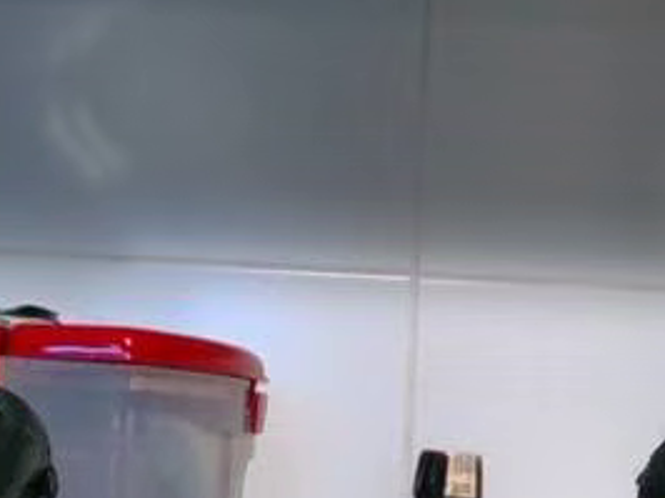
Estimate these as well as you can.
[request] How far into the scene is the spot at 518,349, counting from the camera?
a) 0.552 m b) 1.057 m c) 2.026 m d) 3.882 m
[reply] a) 0.552 m
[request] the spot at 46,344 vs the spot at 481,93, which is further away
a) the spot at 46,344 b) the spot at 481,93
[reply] b) the spot at 481,93
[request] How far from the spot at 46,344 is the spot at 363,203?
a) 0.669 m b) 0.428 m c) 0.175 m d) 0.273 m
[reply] d) 0.273 m
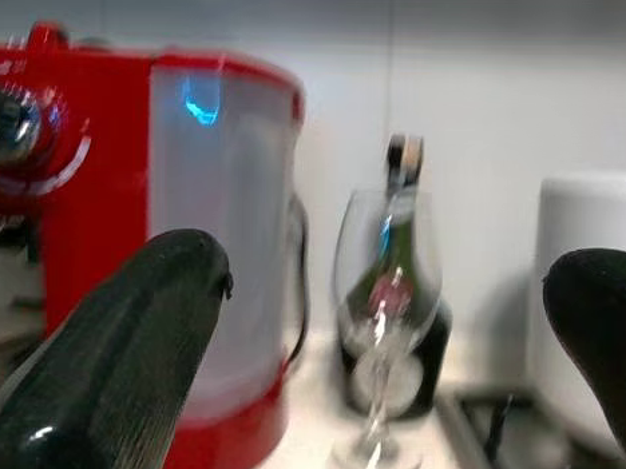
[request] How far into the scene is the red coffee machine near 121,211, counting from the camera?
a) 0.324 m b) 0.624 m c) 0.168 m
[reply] a) 0.324 m
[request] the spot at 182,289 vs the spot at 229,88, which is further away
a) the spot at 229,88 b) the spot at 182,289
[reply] a) the spot at 229,88
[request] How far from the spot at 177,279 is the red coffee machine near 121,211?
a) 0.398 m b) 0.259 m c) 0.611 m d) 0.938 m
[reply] b) 0.259 m
